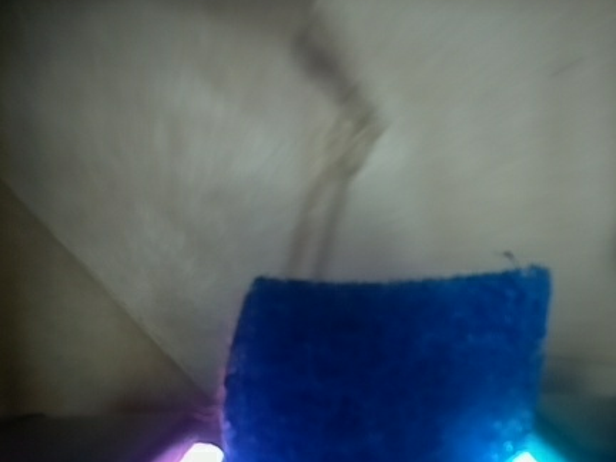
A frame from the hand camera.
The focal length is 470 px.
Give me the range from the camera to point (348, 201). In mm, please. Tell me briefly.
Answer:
Maybe 90 mm.
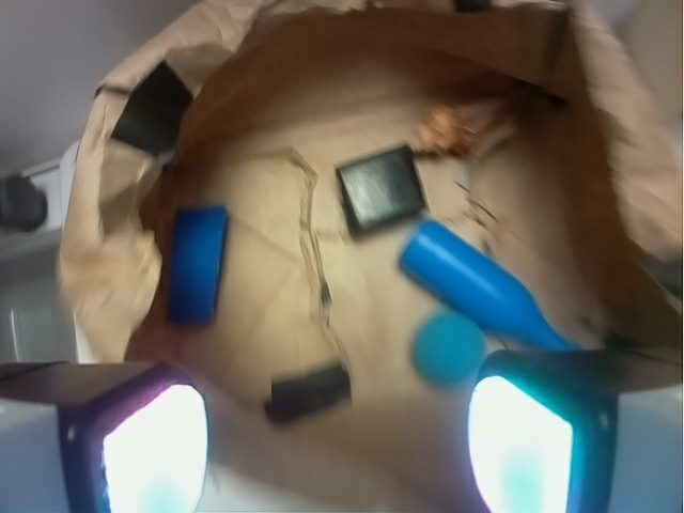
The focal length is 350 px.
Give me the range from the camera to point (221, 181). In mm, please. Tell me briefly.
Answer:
Maybe 234 mm.
